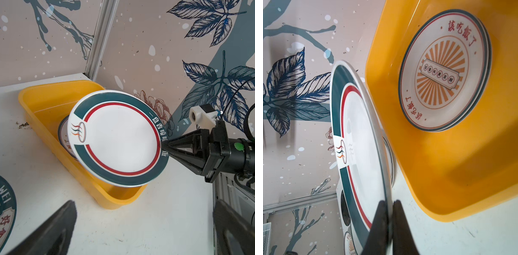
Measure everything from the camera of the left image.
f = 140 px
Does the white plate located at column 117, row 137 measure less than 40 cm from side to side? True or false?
True
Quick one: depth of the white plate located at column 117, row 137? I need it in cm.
The z-distance from the camera to the white plate located at column 117, row 137 is 25.8 cm.
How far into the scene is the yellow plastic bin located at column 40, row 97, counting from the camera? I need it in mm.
Along the camera's viewing axis, the yellow plastic bin located at column 40, row 97 is 375 mm out.
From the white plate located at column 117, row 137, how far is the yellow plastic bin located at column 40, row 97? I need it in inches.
A straight line from the white plate located at column 117, row 137 to the yellow plastic bin located at column 40, row 97 would be 10.5 in long.
